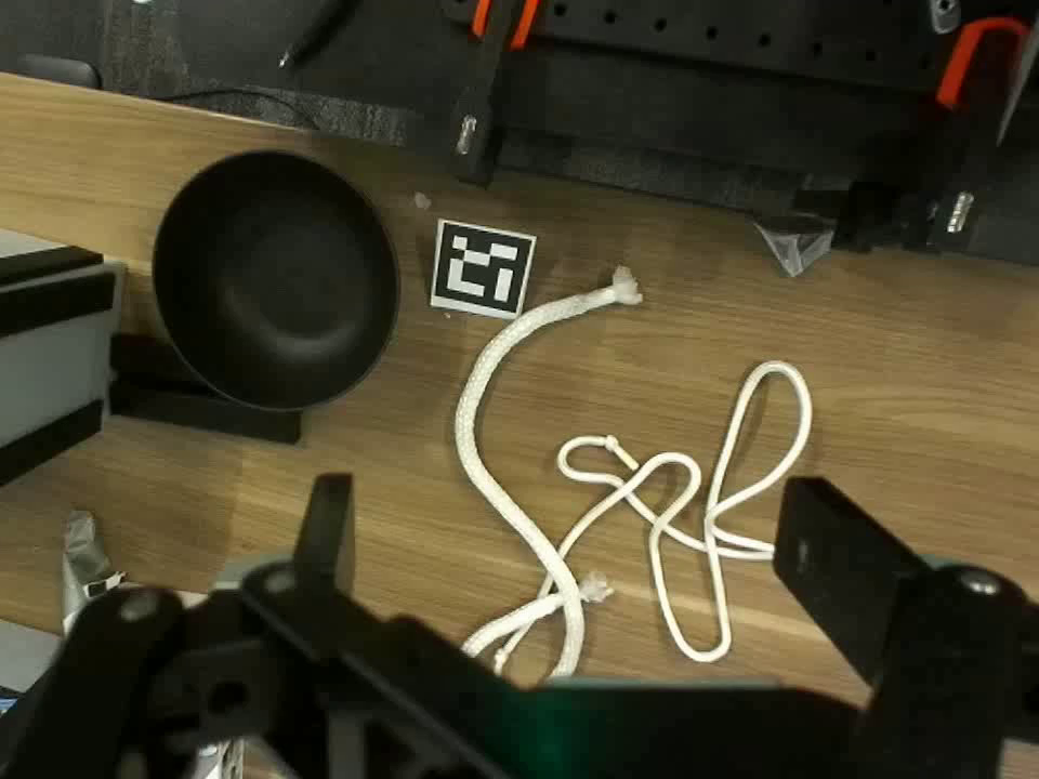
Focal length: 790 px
Is the printed card seen at column 482, row 268 found to the left or right of the black bowl seen at column 274, row 276 in this wrist-cam image?
right

Does the printed card seen at column 482, row 268 have a width larger than 9cm?
no

